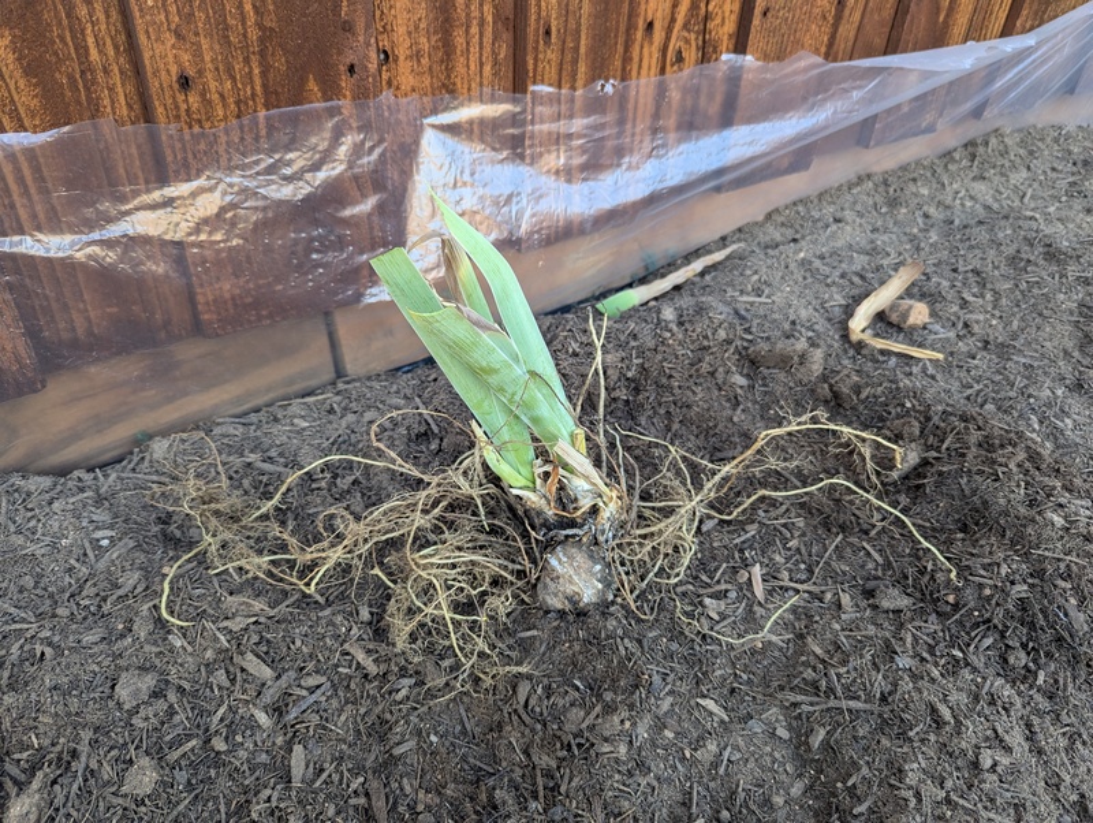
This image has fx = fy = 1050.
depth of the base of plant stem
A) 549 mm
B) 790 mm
A
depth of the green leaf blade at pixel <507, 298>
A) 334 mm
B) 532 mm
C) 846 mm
B
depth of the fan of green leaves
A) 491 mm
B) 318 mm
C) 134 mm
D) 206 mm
A
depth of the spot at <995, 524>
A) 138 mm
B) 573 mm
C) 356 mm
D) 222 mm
B
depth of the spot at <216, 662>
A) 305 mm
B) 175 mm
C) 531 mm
C
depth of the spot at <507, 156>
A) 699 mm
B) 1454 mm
A
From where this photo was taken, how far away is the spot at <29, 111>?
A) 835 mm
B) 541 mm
B
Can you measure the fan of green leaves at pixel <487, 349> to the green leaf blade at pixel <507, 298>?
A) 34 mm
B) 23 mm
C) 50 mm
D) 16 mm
C
